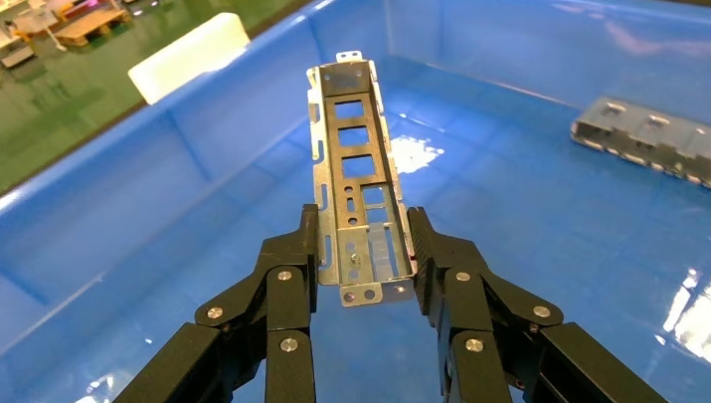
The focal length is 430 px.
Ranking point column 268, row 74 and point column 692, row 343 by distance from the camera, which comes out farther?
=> point column 268, row 74
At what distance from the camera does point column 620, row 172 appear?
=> 25.2 cm
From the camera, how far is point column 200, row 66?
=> 42.0 cm
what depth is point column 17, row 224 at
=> 22.3 cm
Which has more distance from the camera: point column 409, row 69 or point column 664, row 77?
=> point column 409, row 69
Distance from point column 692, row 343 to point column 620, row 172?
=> 10.2 cm
